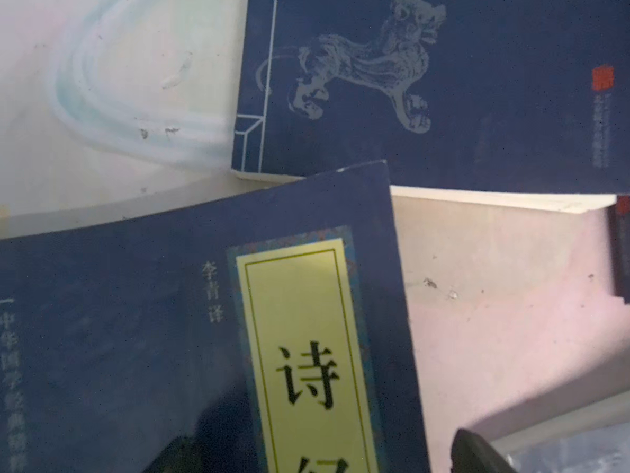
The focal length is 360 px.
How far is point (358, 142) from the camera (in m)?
0.117
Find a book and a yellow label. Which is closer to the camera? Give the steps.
Book: at (444, 48), depth ≈ 11.7 cm
Yellow label: at (296, 293), depth ≈ 8.8 cm
Depths: 8.8 < 11.7
Closer to the camera: yellow label
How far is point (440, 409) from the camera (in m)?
0.121
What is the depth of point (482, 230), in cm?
13.0
